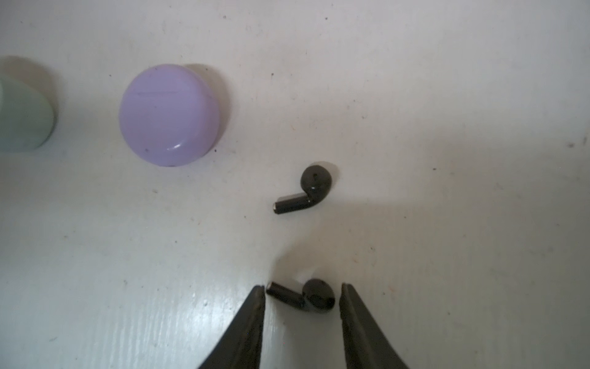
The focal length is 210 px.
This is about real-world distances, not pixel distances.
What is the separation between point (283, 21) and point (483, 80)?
0.114 metres

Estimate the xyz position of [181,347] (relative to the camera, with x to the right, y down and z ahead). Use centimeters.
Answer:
(-6.2, 8.0, 10.5)

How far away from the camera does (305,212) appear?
0.355 ft

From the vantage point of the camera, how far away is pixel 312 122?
0.371 ft

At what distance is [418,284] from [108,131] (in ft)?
0.613

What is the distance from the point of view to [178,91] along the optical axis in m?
0.099

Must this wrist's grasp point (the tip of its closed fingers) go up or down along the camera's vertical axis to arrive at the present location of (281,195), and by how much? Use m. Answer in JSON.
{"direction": "up", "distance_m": 0.042}

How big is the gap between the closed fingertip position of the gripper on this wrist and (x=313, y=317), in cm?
1.7

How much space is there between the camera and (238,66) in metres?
0.120

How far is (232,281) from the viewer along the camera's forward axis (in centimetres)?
10.7

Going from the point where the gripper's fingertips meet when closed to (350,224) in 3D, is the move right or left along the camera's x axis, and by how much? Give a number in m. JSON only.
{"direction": "right", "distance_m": 0.026}

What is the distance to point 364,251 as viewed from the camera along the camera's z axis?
10.4 centimetres

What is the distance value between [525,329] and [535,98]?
10.5 centimetres

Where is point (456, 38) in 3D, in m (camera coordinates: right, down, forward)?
(0.084, -0.072, 0.113)

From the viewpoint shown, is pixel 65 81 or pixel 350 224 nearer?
pixel 350 224

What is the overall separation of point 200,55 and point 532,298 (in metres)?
0.208

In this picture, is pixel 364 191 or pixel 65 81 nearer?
pixel 364 191

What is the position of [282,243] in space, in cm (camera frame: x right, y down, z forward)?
(-1.0, 3.1, 10.7)

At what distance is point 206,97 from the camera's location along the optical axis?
10.1 centimetres

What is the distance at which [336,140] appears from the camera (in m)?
0.111

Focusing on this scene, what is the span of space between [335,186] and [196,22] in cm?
12.6

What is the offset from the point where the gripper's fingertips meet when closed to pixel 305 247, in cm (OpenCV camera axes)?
(0.3, -1.8, 1.2)

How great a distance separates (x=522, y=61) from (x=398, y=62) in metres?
0.063

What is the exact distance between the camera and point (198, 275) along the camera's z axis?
10.8 centimetres
